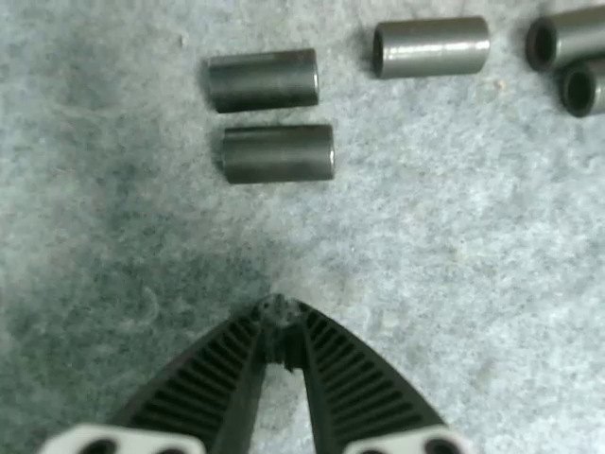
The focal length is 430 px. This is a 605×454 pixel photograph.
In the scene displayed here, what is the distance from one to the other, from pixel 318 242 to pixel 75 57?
108 millimetres

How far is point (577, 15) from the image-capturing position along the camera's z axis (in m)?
0.138

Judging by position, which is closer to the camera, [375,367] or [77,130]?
[375,367]

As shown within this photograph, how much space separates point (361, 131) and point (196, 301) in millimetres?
79

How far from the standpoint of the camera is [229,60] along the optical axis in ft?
0.448

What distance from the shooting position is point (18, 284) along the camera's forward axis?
0.442 ft

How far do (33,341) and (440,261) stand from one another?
131 millimetres

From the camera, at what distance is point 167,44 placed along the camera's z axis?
15.2cm

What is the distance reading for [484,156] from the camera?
0.146 meters

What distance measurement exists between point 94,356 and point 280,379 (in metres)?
0.058

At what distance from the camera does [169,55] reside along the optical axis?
0.151 m

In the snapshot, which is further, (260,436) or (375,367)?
(260,436)

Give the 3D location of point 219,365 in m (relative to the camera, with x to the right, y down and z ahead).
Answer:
(-0.022, 0.032, 0.099)

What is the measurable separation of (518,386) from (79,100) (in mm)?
172

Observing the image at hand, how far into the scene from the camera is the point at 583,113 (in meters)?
0.142

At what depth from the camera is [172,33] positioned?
0.153 m

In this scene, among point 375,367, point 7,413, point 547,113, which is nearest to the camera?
point 375,367

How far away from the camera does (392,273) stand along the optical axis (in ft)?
0.456

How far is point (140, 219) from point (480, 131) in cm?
11.8

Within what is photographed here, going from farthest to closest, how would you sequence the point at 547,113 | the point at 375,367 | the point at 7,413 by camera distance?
the point at 547,113 → the point at 7,413 → the point at 375,367

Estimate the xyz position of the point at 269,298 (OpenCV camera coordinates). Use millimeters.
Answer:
(-13, 22, 131)

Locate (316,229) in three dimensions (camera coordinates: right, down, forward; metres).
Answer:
(0.001, 0.001, 0.140)

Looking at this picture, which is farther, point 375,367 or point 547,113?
point 547,113
